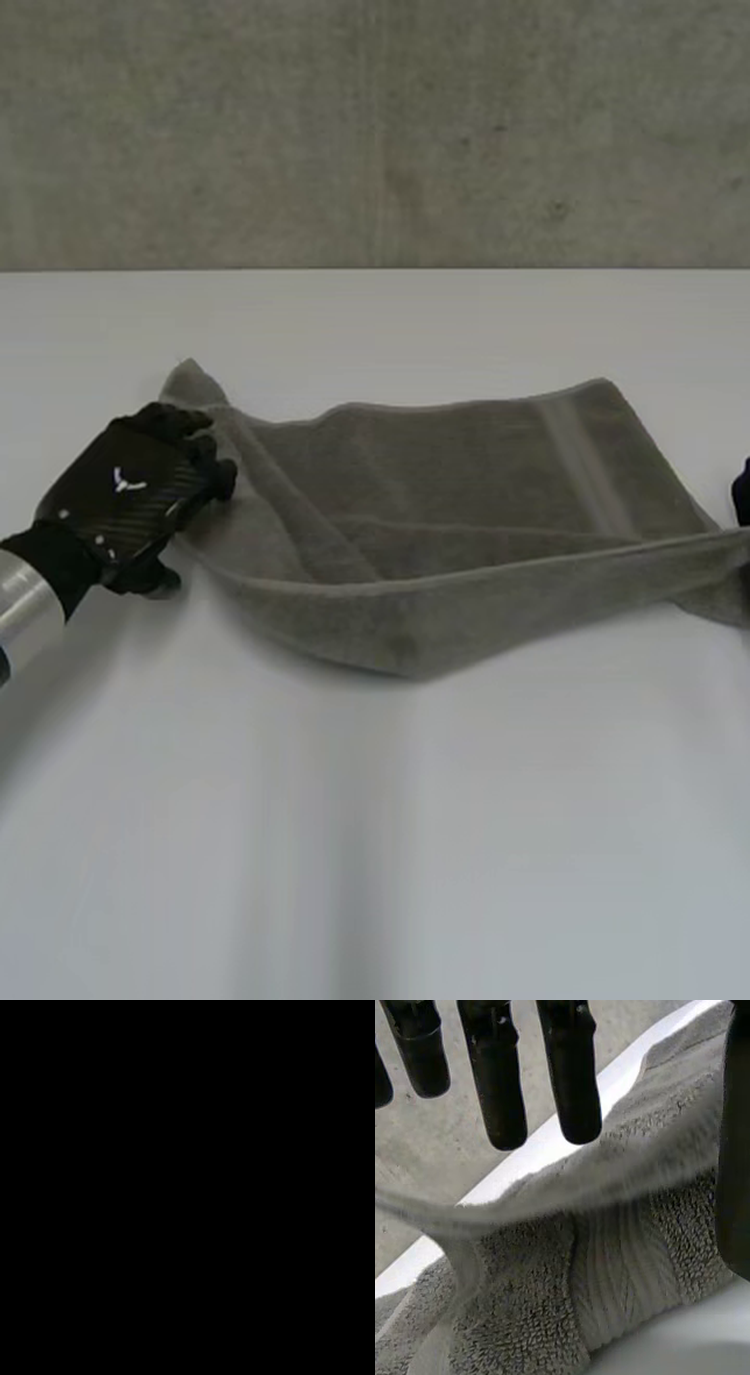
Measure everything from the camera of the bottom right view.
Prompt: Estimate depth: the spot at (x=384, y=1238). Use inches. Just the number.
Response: 22.8

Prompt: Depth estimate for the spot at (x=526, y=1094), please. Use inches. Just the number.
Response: 29.6

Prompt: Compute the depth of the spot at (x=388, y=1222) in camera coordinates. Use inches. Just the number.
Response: 23.0

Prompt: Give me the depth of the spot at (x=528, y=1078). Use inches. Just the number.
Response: 29.9

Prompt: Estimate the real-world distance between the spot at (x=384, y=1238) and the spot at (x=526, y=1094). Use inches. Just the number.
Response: 12.7

